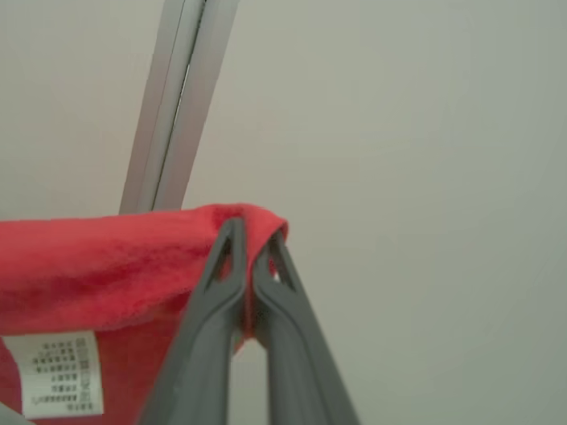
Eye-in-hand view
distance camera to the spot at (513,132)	18.0 inches
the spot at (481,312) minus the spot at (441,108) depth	2.8 inches
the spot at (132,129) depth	17.1 inches
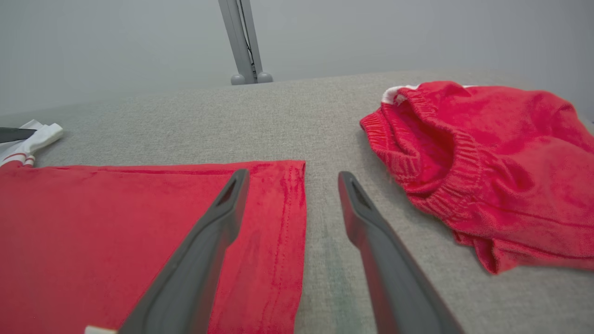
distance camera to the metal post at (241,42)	21.1 inches
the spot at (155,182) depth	7.3 inches
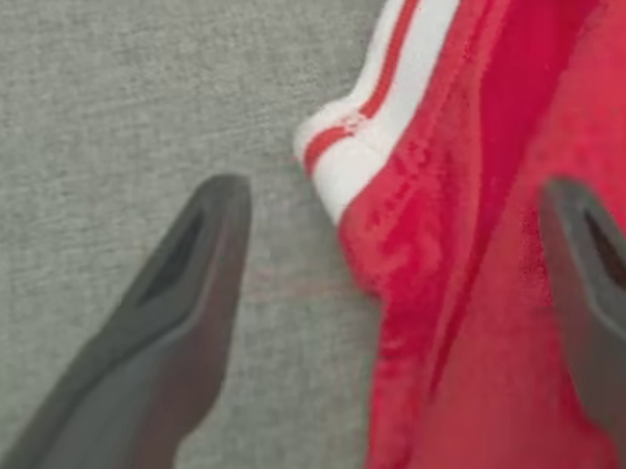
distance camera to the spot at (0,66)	6.0 inches
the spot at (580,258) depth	3.3 inches
